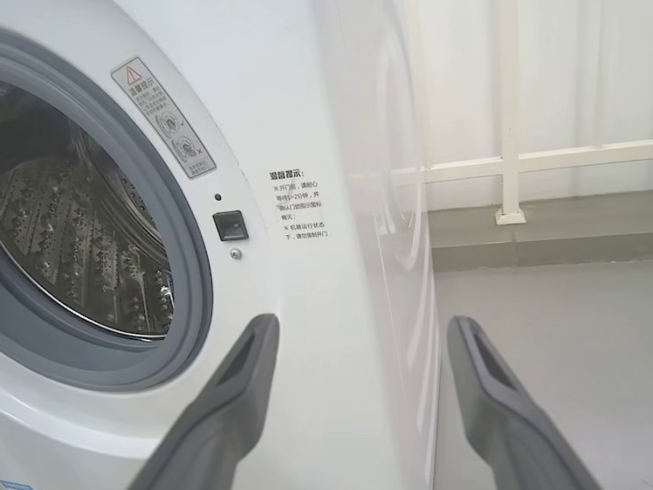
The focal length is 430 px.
The scene depth at point (296,148) is 0.26 meters.
The scene depth at point (358,117) is 0.30 meters.
The scene depth at point (539,323) is 0.86 meters.
The scene depth at point (594,169) is 1.16 meters.
The scene depth at point (437,4) is 1.03 meters.
The scene depth at point (346,177) is 0.27 meters.
Point (313,270) has a depth from the camera of 0.30 meters.
Measured in 3D, the distance from point (594,169) to point (346,177) is 1.16 meters.
